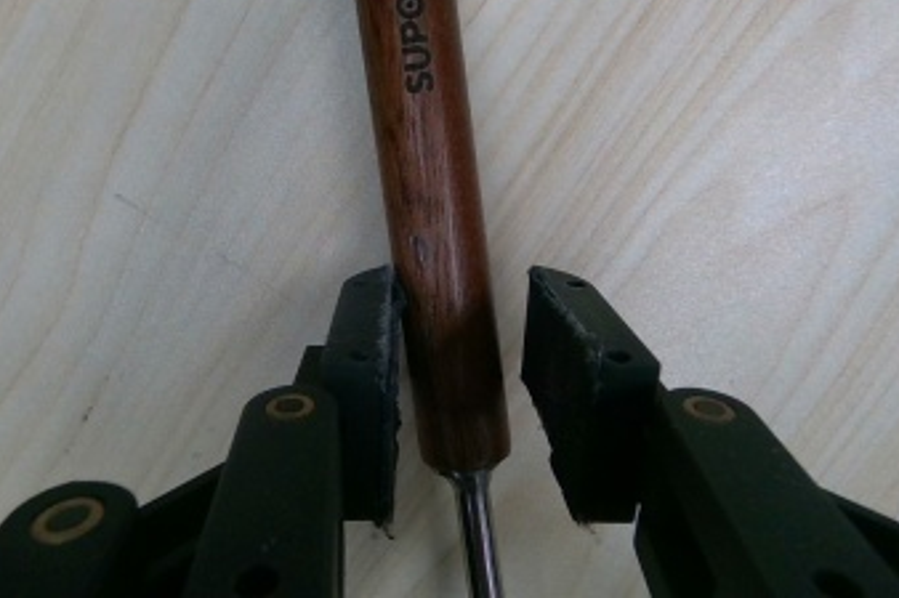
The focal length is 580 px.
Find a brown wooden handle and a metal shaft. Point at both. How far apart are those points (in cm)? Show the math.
Brown wooden handle: at (434, 198), depth ≈ 8.6 cm
Metal shaft: at (474, 532), depth ≈ 9.2 cm
Difference across the image ≈ 5.3 cm
Depth difference = 9.2 - 8.6 = 0.6 cm
Straight-line distance = sqrt(difference across the image^2 + depth difference^2) = sqrt(5.3^2 + 0.6^2) = 5.3 cm
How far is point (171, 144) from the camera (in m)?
0.12
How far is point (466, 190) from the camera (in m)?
0.09
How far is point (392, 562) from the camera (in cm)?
12.6
